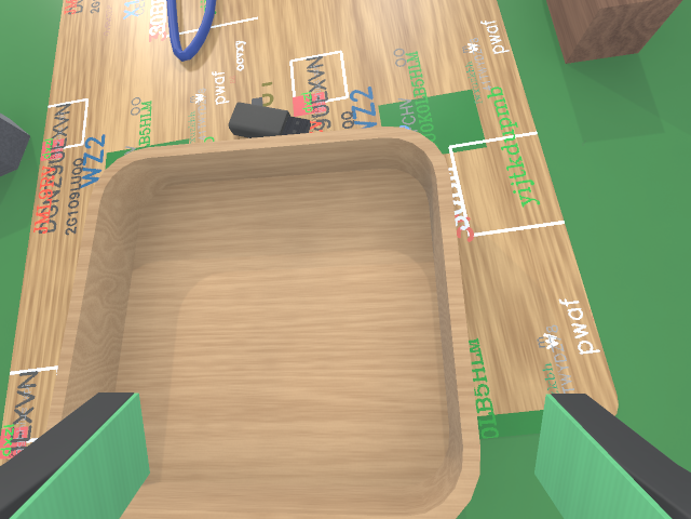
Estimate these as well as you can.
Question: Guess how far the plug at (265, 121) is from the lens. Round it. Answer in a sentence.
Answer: Seen from the camera, the plug at (265, 121) lies at a depth of 0.18 m.

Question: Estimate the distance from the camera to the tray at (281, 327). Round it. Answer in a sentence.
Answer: The tray at (281, 327) is at a depth of 0.16 m.

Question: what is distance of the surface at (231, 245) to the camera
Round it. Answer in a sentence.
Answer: The surface at (231, 245) is at a depth of 0.17 m.

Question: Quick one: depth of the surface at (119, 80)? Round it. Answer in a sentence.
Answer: From the lens, the surface at (119, 80) is about 0.21 m away.

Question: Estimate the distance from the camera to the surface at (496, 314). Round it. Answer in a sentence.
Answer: Judging by eye, the surface at (496, 314) is 0.15 m from the camera.

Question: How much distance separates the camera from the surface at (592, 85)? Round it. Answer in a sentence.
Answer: From the viewpoint of this photo, the surface at (592, 85) is 0.17 m away.

